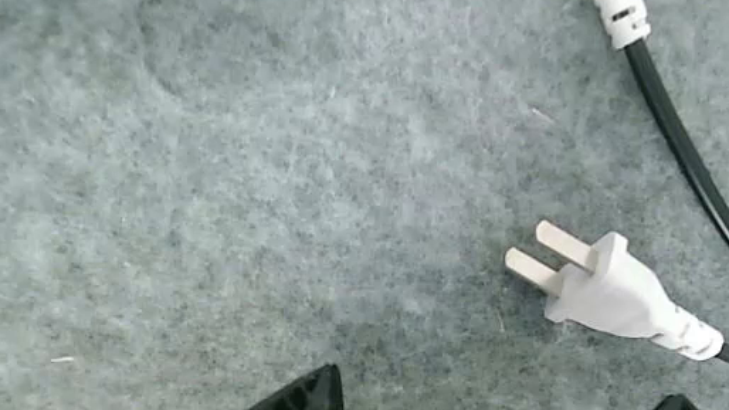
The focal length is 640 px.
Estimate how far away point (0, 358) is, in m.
0.138
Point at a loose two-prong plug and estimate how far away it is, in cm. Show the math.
Location: (607, 287)
Edges: (605, 333), (628, 246)
Apparent size = √((628 - 605)² + (333 - 246)²) = 90 px
Real size ≈ 2.1 cm
Distance = focal length · real size / apparent size = 640 · 2.1 / 90 = 14.9 cm
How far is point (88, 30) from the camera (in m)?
0.141
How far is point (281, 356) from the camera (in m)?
0.149
